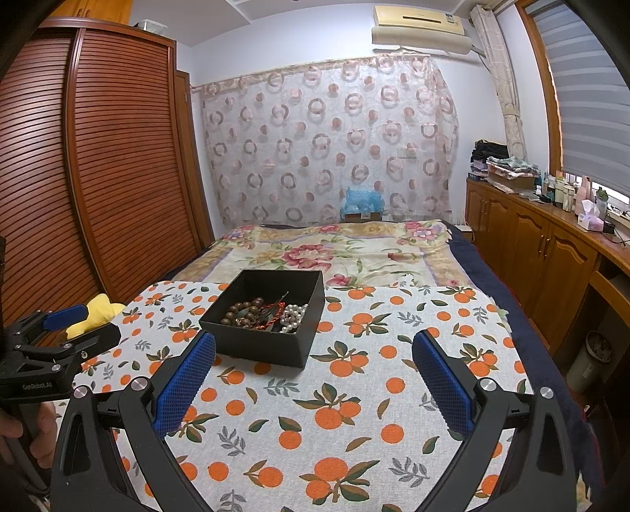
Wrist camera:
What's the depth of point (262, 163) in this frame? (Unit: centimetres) about 205 cm
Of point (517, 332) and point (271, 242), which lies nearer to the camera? point (517, 332)
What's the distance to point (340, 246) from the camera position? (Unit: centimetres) about 127 cm
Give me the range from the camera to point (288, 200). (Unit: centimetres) about 218 cm
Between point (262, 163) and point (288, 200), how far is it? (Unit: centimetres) about 43 cm
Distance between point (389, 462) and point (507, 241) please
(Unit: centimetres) about 170 cm
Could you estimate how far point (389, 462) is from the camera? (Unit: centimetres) about 15 cm
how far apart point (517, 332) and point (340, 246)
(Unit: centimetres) about 94 cm
